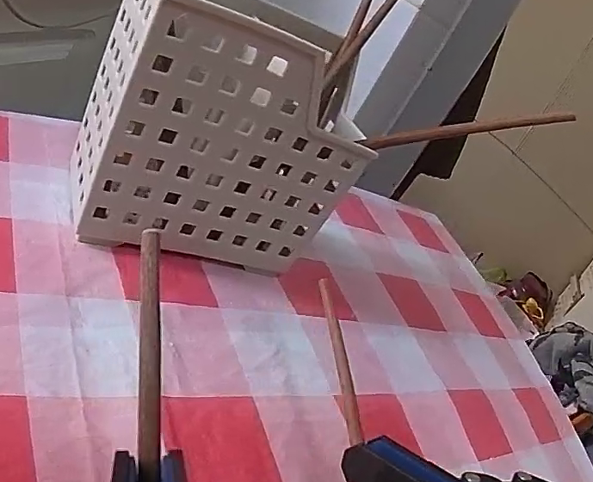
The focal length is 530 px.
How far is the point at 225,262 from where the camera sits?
1.075 feet

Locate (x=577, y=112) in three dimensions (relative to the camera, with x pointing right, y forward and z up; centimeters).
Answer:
(121.3, 198.8, 57.7)

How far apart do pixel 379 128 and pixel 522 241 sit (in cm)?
178.3

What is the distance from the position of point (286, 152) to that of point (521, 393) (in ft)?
1.032

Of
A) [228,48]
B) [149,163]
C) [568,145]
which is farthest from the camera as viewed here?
[568,145]

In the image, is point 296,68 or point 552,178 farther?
point 552,178

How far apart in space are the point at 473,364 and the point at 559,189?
2.004 metres

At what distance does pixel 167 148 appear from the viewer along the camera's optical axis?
0.829 ft

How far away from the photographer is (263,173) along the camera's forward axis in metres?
0.283

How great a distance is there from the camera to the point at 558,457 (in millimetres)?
400

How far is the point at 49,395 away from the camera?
19.3cm

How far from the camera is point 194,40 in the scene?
0.218 meters

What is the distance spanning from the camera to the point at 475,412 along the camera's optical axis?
1.195ft

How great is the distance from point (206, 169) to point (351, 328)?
0.486 ft

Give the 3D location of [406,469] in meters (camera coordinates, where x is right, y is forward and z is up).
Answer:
(0.046, 0.188, -0.083)

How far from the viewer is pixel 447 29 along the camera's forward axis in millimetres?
659

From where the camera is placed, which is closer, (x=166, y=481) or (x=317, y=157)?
(x=166, y=481)
